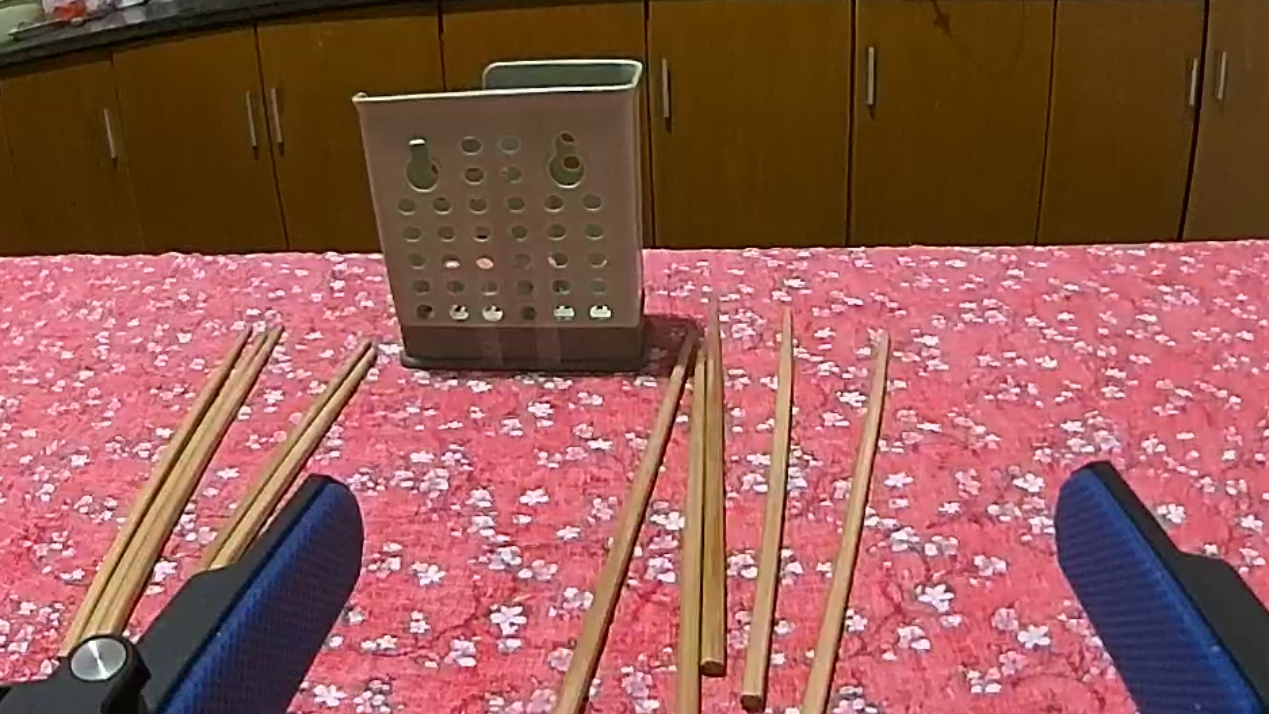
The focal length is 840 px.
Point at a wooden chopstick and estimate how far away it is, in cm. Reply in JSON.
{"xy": [573, 698], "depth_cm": 22.4}
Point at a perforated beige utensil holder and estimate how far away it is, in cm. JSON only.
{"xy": [505, 191], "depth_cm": 37.6}
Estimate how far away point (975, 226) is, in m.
1.65
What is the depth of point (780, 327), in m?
0.45
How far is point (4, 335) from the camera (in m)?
0.42
